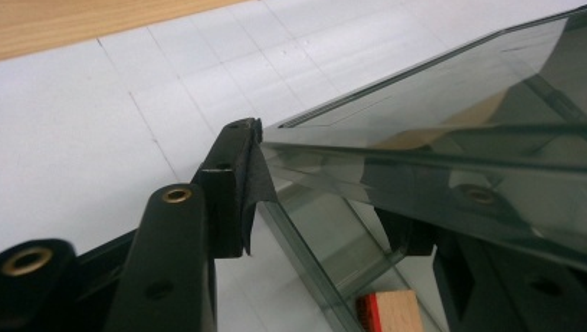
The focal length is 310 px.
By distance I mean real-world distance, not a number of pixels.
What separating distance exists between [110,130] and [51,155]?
0.030 meters

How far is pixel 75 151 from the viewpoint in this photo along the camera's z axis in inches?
6.52

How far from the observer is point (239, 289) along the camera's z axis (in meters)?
0.150

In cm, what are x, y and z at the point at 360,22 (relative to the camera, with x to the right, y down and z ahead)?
(5.6, -12.1, 26.0)

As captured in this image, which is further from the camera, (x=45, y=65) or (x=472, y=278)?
(x=45, y=65)

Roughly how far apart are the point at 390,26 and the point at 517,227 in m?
0.248

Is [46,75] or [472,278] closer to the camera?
[472,278]

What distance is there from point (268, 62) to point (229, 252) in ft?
0.541

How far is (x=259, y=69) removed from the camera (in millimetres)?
215

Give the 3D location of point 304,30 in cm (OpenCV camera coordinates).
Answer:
(0.8, -10.5, 24.2)

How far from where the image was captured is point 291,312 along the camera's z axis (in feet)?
0.489

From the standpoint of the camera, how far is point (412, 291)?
5.77 inches

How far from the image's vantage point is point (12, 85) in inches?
6.91

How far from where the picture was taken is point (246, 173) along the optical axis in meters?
0.097

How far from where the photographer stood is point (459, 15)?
0.295 metres

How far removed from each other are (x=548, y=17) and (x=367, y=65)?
0.228m

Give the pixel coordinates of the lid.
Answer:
(452,135)

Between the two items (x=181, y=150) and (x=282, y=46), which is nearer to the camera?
(x=181, y=150)
